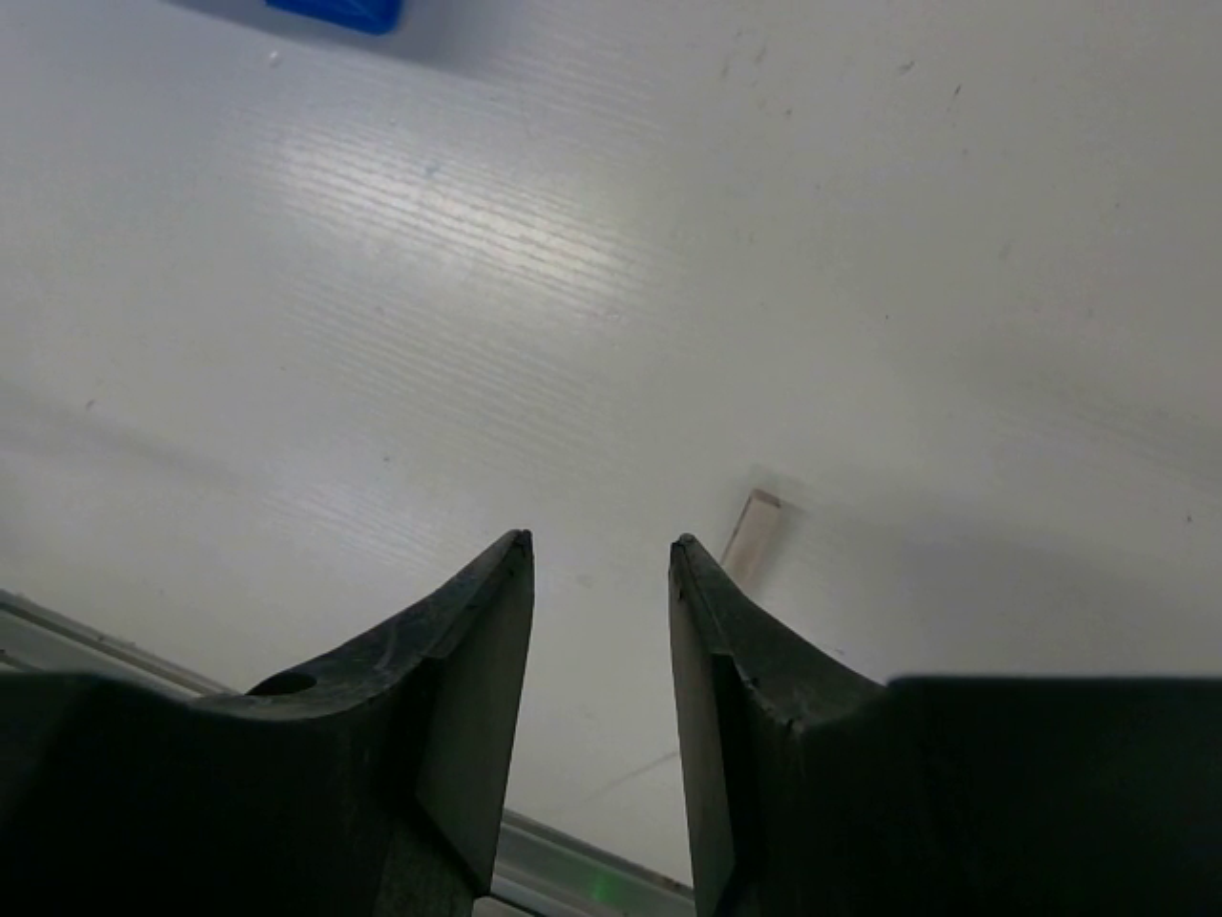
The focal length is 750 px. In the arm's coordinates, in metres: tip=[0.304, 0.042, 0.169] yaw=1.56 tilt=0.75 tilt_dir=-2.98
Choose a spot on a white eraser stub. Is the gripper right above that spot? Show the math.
White eraser stub: at (757, 530)
Where the gripper would land: (679, 447)
Error right in the image ≈ 0.031 m
Error up in the image ≈ -0.030 m
Image right, in the arm's axes = (cos(yaw), sin(yaw)) = (cos(1.56), sin(1.56)) = (0.011, 1.000)
Image up, in the arm's axes = (-sin(yaw), cos(yaw)) = (-1.000, 0.011)
Move = error right × image right + error up × image up = 0.031 × (0.011, 1.000) + (-0.030) × (-1.000, 0.011) = (0.030, 0.031) m
Target = tip + move = (0.304, 0.042) + (0.030, 0.031) = (0.334, 0.073) m
Length of the move = √(0.030² + 0.031²) = 0.043 m
Lined up (within 0.02 m)? 0.043 ≥ 0.02, so no
